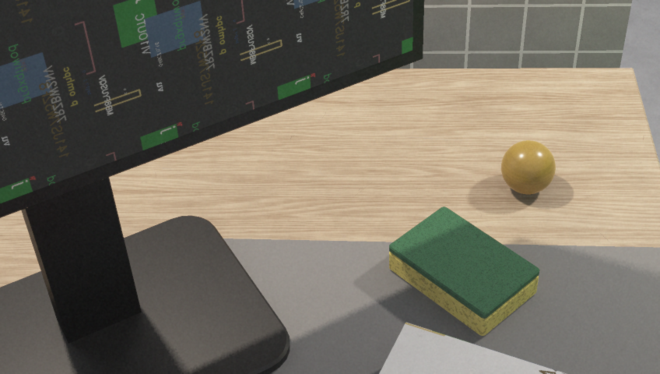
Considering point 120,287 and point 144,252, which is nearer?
point 120,287

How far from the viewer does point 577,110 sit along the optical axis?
925 mm

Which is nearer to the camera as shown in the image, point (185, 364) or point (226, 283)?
point (185, 364)

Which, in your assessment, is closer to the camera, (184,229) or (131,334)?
(131,334)

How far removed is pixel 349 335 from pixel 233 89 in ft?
0.655

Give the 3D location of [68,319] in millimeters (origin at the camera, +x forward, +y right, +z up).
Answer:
(725, -180, -90)

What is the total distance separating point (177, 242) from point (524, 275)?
26.2cm

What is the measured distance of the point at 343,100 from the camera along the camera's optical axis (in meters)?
0.948

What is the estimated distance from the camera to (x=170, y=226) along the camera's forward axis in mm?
821

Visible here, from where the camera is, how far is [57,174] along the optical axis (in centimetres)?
63.4

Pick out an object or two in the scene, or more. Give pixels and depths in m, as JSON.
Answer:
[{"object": "ball", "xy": [528, 167], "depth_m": 0.820}]

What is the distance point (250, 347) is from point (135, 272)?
0.116 m

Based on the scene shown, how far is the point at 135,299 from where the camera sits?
0.746 metres

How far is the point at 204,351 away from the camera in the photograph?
2.391ft

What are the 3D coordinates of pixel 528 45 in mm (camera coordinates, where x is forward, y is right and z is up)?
(1059, 199, 142)

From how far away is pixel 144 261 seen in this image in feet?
2.606

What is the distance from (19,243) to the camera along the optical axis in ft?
2.721

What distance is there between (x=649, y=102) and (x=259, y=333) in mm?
1849
